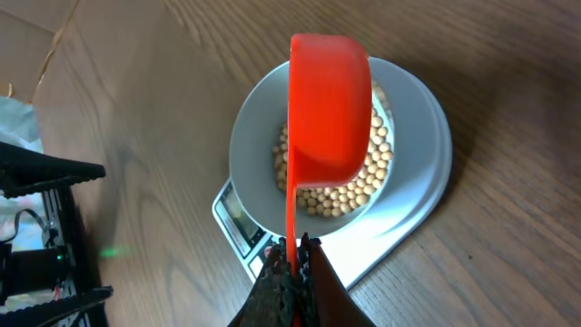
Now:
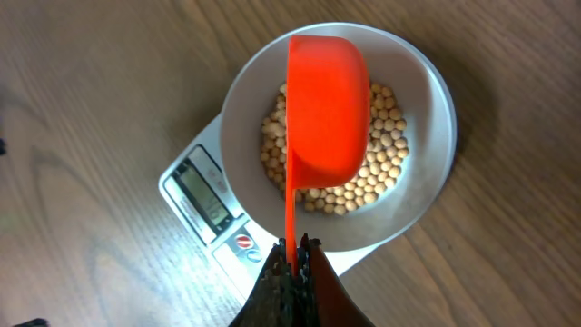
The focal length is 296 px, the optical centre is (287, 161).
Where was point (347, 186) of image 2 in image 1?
[340, 190]
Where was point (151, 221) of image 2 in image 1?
[208, 240]
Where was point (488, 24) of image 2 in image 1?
[478, 31]
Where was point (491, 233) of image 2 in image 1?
[517, 239]
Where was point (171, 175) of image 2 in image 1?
[219, 199]
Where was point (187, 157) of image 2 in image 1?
[230, 183]
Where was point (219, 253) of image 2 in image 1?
[253, 265]
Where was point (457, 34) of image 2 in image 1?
[449, 46]
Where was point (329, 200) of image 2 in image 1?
[326, 204]
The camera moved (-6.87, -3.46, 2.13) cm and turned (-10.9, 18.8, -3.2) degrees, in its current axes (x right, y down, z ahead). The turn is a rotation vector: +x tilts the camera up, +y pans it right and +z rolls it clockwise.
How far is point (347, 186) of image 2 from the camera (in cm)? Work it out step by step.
Match in image 1: (340, 190)
Lens distortion: small
Corrected for the turn = (340, 190) rotated by (10.9, -18.8, 3.2) degrees = (242, 133)
Shift in x = 242 - 347 = -105 px
Pixels from centre = 242 - 287 = -45 px
Depth = (focal length · move right - pixels from centre · move ahead) / shift = (296 · (-6.87) - (-45) · 2.13) / (-105) = (-2033.52 - (-95.85)) / (-105) = -1937.67 / (-105) = 18.5 cm
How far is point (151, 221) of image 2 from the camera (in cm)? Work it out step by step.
Match in image 1: (208, 240)
Lens distortion: small
Corrected for the turn = (208, 240) rotated by (10.9, -18.8, 3.2) degrees = (91, 181)
Shift in x = 91 - 151 = -60 px
Pixels from centre = 91 - 287 = -196 px
Depth = (focal length · move right - pixels from centre · move ahead) / shift = (296 · (-6.87) - (-196) · 2.13) / (-60) = (-2033.52 - (-417.48)) / (-60) = -1616.04 / (-60) = 26.9 cm
